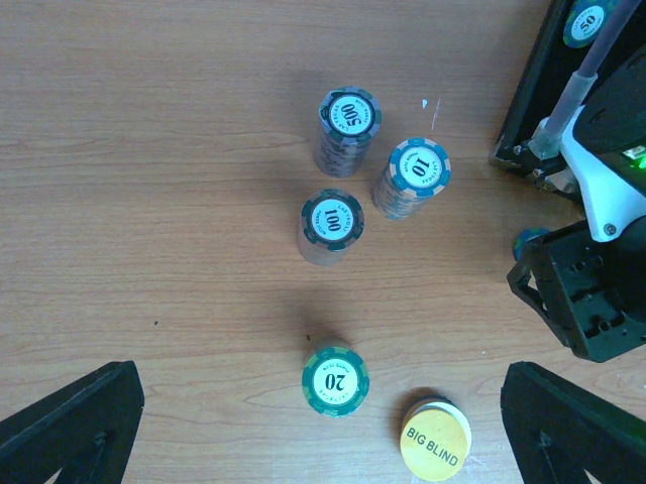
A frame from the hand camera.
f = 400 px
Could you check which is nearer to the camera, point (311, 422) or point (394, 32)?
Point (311, 422) is closest.
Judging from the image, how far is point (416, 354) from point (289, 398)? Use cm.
10.2 centimeters or so.
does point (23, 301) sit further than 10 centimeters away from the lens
yes
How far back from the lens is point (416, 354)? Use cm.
Point (416, 354) sits about 30.2 centimeters away.
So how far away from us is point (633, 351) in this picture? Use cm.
The camera is 31.1 centimeters from point (633, 351).
